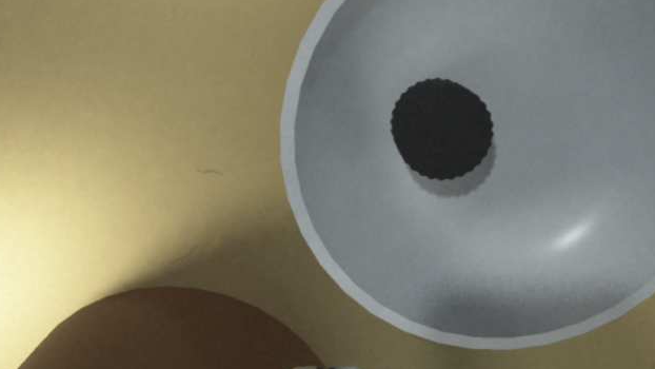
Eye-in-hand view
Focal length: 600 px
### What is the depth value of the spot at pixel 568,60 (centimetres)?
Close to 14.0 cm.

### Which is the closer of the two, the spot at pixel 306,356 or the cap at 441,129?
The cap at 441,129 is closer.

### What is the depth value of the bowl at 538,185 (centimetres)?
14.8 cm from the camera.

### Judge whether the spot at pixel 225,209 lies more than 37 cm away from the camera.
No.

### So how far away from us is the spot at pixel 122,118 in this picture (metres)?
Around 0.149 m.

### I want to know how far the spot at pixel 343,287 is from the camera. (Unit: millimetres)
Maybe 136 mm.

